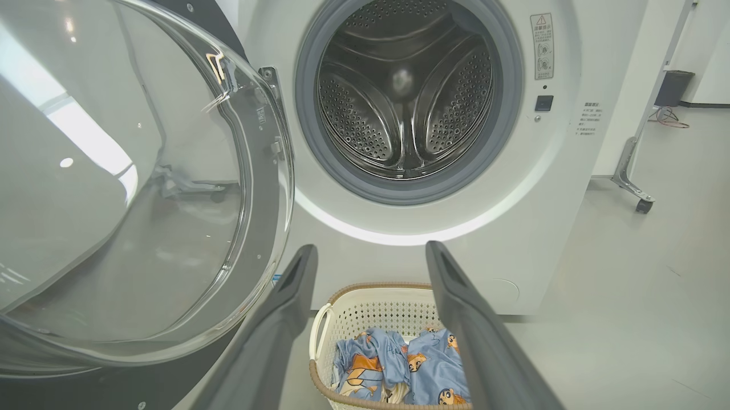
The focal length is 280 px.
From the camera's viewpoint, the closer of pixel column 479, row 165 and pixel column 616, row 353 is pixel column 479, row 165.
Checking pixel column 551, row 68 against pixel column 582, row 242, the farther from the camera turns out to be pixel column 582, row 242.
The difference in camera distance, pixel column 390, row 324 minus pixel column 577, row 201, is 13.4 cm.
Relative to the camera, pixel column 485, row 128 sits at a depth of 43.9 cm.
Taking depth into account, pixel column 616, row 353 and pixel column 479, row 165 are 49.3 cm apart.
